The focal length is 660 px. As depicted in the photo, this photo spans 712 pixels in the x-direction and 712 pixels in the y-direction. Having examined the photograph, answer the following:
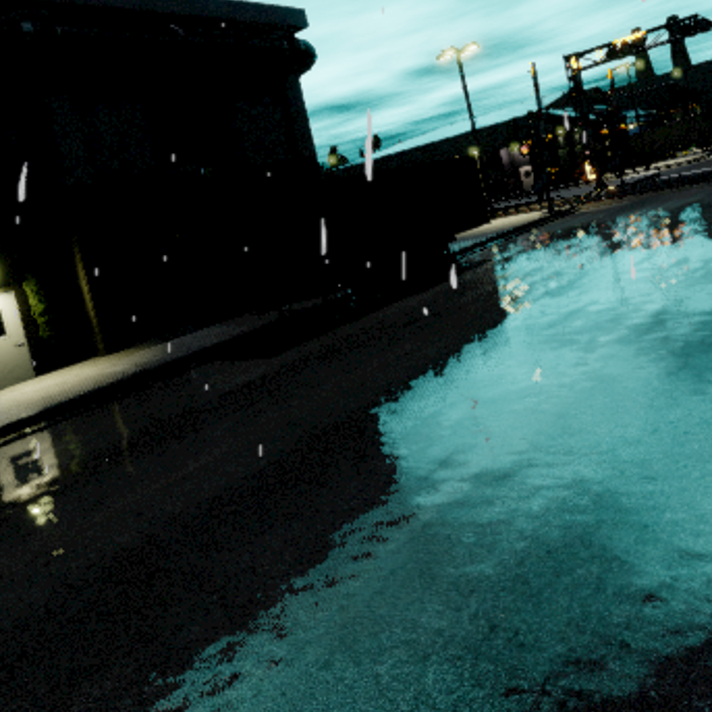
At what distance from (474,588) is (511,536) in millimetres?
684

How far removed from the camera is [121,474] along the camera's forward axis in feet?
30.0

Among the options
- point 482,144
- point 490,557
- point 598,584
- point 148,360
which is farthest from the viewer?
point 482,144

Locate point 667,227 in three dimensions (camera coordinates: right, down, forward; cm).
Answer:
(959, -406, 2031)

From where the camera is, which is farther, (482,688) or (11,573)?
(11,573)

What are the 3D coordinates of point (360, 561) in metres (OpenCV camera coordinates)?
(0.03, 1.58, 5.61)

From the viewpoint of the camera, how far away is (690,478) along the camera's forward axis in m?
5.66

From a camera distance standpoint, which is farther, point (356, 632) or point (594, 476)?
point (594, 476)

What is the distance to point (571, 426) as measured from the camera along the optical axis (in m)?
7.22

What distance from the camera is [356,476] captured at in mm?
7261

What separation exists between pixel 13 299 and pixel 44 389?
3.29 m

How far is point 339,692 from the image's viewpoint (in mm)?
4257

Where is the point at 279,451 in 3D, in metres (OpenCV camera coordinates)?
(-0.96, 1.13, 8.56)

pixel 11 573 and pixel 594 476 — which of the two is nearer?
pixel 594 476

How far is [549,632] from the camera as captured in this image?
4.33m

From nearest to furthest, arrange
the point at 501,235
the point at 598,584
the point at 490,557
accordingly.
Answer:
the point at 598,584 → the point at 490,557 → the point at 501,235

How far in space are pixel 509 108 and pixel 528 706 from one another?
8126 centimetres

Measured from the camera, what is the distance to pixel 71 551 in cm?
709

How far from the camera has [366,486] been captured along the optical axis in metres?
6.95

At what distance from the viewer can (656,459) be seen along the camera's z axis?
609 centimetres

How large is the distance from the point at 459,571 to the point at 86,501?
5.22m

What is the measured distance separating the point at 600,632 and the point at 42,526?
20.6ft

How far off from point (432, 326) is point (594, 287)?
138 inches
